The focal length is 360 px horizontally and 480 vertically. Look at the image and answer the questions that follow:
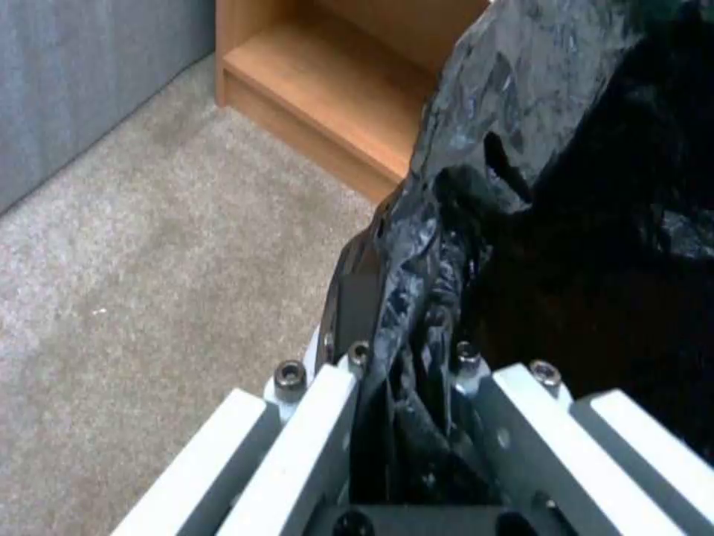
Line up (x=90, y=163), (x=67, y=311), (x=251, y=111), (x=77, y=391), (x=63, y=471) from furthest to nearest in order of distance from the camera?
1. (x=251, y=111)
2. (x=90, y=163)
3. (x=67, y=311)
4. (x=77, y=391)
5. (x=63, y=471)

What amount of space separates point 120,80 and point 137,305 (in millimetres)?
256

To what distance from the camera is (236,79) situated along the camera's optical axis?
23.25 inches

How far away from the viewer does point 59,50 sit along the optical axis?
40.6 centimetres

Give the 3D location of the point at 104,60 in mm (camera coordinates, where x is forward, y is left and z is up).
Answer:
(465, 323, 199)

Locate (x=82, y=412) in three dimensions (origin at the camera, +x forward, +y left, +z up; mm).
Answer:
(344, 261, -103)

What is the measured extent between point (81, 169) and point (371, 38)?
0.536m

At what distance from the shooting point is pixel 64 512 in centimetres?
30.4

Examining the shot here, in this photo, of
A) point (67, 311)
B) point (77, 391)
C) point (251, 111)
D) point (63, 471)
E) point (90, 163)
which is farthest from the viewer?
point (251, 111)

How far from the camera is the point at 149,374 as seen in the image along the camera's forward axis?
378 millimetres

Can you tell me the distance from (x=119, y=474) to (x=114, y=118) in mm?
376

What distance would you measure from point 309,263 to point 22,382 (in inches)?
12.27

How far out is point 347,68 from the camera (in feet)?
2.155

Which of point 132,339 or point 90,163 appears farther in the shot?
point 90,163

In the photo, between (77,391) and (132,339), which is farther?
(132,339)

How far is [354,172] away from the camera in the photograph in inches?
23.12

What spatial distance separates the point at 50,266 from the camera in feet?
1.325

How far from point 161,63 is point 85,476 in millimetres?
454

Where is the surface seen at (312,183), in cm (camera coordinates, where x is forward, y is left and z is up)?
(58.7, 7.1, 10.1)

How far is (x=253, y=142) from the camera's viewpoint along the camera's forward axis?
59.7cm

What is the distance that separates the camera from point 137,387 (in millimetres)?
368

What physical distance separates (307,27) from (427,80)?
0.794 ft

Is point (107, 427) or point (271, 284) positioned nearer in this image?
point (107, 427)
